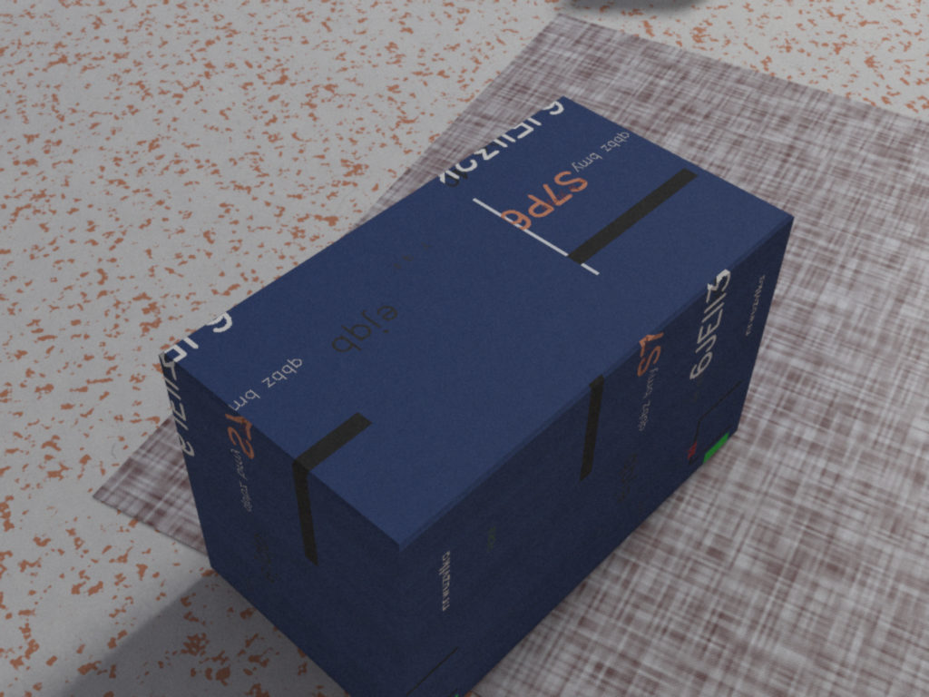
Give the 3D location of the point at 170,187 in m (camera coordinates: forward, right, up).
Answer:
(0.385, -0.094, 0.051)

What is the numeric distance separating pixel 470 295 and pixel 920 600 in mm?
131

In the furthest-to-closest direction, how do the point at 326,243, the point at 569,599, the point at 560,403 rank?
the point at 326,243 > the point at 569,599 > the point at 560,403

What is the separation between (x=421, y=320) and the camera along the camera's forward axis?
23.9cm

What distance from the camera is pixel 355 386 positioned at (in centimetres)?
22.6

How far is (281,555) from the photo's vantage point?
244mm

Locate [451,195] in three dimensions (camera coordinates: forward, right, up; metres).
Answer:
(0.266, -0.003, 0.034)

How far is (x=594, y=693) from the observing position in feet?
0.865

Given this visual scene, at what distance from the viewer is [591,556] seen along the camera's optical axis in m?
0.279

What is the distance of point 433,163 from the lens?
39.4 centimetres

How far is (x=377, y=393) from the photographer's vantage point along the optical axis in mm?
225

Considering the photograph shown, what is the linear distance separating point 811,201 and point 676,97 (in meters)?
0.067

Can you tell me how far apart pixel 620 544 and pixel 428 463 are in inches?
3.67

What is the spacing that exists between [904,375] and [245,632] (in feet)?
0.618

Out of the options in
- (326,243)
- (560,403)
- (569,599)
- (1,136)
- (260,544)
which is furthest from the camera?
(1,136)

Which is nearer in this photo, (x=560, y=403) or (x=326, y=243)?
(x=560, y=403)

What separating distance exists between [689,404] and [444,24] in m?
0.232

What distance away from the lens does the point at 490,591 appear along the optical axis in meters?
0.242

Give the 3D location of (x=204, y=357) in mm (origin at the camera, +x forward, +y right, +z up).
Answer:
(231, -50, -2)

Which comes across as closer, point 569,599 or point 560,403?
point 560,403

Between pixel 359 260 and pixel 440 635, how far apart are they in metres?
0.078

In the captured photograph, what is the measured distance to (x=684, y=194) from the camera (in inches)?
10.52

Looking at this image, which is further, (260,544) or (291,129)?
(291,129)
